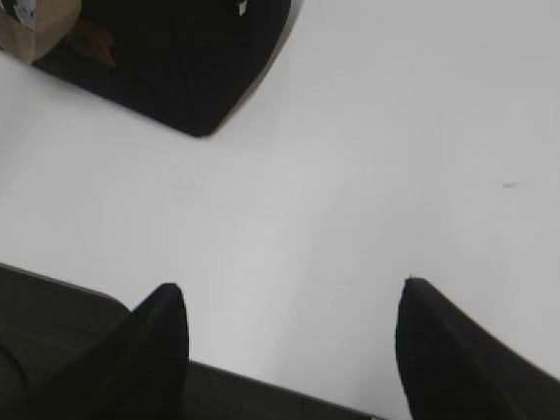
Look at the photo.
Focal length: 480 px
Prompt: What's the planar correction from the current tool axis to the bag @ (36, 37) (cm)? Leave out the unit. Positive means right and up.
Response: (-15.6, 5.1)

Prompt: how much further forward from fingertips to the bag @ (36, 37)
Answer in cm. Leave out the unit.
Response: 22.9

